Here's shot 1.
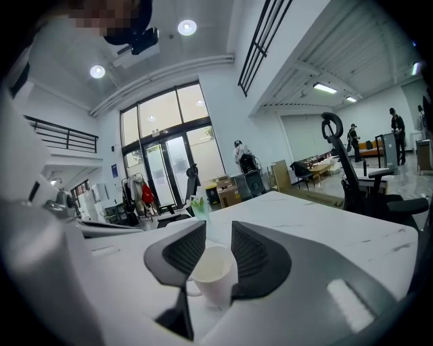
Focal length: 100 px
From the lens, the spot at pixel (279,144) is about 2.99 meters away.
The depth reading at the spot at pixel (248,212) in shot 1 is 0.46 meters.
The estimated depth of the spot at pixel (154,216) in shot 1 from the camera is 2.83 meters.
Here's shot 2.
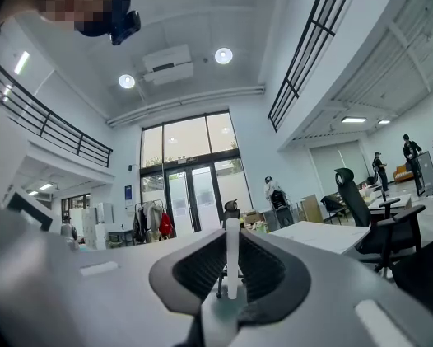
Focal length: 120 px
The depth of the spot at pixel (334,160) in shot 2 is 3.29 meters.
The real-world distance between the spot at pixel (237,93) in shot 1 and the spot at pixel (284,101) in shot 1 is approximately 1.61 meters.
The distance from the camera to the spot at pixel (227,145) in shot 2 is 4.13 meters.
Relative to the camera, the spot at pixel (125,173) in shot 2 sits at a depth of 3.92 meters.
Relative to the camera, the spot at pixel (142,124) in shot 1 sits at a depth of 3.10 meters.
